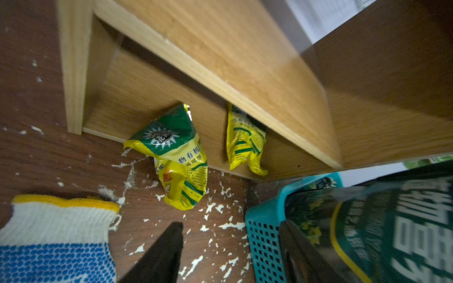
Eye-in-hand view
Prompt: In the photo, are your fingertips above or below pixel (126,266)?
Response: In the photo, the fingertips are above pixel (126,266).

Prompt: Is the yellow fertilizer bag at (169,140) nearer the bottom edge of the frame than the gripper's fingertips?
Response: No.

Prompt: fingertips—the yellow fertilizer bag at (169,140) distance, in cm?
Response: I estimate 10.5 centimetres.

